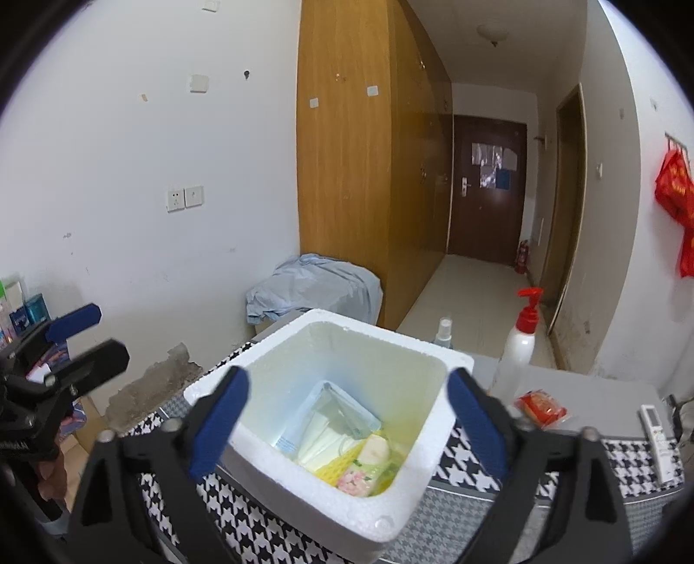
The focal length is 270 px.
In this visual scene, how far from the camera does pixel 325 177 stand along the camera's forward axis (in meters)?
1.40

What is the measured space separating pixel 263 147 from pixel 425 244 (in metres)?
1.62

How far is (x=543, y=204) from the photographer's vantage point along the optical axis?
7.670 feet

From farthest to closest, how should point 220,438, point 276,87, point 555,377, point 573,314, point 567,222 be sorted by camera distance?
point 567,222, point 573,314, point 276,87, point 555,377, point 220,438

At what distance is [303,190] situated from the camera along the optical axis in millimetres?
1504

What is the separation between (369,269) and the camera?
150.6cm

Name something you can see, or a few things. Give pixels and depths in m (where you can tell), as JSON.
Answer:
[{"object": "red packet", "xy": [540, 408], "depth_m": 0.294}, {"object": "white pump bottle", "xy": [516, 352], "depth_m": 0.264}, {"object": "clear packet", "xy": [334, 423]}, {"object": "remote control", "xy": [657, 434]}, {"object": "yellow cloth", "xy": [332, 469], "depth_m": 0.246}, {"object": "green tissue pack", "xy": [369, 469], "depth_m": 0.220}]

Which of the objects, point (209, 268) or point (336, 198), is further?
point (336, 198)

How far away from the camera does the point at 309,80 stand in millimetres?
1177

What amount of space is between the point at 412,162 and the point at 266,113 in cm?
94.3

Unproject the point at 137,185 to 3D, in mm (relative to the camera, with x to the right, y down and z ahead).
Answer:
(-779, -406, 693)

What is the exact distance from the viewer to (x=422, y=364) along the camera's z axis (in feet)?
0.74

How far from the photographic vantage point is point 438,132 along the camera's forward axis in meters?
2.11

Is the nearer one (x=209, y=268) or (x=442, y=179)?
(x=209, y=268)

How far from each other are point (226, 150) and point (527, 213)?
357.3 centimetres

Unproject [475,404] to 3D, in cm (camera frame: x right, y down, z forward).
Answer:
(4.5, 3.8, 7.9)

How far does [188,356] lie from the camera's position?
3.499ft

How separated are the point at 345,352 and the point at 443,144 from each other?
295.1 cm
